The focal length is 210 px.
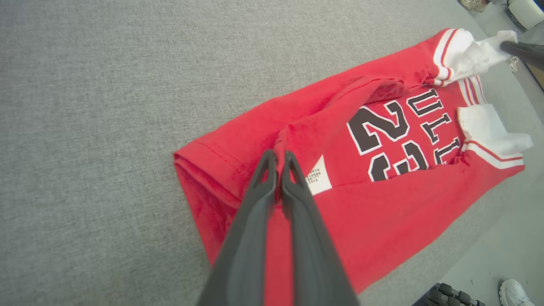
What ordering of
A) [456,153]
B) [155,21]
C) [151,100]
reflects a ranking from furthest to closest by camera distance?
[456,153]
[155,21]
[151,100]

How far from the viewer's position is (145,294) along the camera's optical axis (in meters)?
0.11

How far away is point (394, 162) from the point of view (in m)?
0.20

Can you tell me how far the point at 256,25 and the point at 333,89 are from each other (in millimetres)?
96

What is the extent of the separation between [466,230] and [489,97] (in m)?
0.25

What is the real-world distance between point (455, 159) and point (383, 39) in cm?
17.0

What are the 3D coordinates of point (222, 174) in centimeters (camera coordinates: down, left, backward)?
(1.8, 3.1, -12.9)

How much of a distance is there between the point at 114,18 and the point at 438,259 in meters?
0.37

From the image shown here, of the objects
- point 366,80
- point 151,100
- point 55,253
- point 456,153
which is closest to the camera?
point 55,253

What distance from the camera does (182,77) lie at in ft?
0.51

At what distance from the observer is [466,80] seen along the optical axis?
28.5 centimetres

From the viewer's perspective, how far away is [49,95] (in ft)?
0.40

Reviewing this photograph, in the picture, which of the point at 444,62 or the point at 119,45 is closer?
the point at 119,45

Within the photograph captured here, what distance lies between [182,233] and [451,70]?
0.34 metres

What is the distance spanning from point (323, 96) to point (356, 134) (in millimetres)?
47

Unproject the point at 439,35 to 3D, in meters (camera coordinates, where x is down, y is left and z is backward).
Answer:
(-0.158, -0.243, -0.287)

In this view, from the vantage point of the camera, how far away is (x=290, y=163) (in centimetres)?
9.5

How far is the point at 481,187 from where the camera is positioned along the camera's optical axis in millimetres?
226

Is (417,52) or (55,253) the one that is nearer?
(55,253)

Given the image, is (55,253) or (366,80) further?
(366,80)

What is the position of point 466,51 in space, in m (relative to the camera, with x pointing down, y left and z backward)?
(-0.121, -0.252, -0.255)

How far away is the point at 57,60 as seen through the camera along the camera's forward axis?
0.430 ft

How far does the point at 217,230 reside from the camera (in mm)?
127
